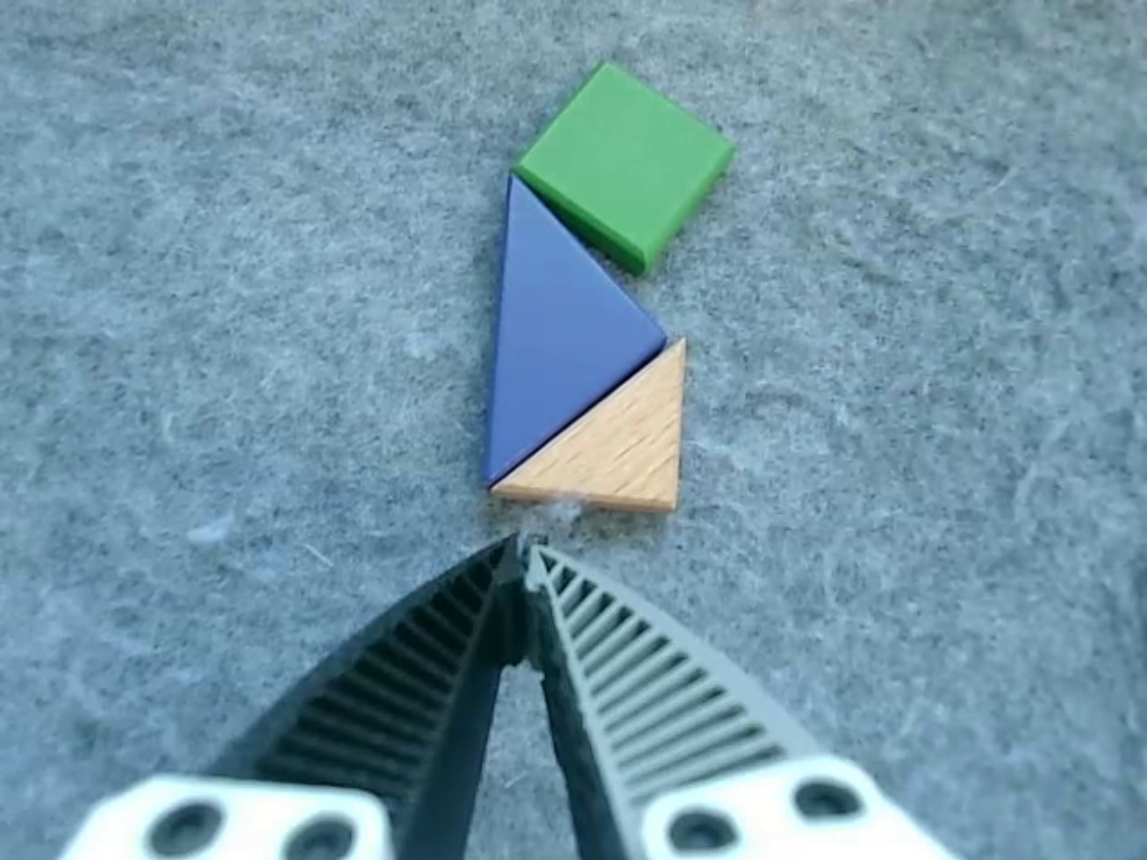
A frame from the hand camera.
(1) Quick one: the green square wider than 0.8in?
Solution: yes
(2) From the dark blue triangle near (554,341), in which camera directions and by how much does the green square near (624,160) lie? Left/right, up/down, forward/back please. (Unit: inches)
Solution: right by 0.6in / up by 1.5in / forward by 0.4in
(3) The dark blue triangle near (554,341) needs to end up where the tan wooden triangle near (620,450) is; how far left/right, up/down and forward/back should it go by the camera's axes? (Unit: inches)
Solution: right by 0.5in / down by 0.8in / back by 0.2in
